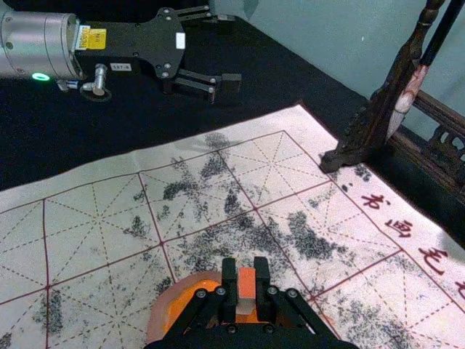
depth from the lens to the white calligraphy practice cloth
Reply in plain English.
25.8 cm from the camera.
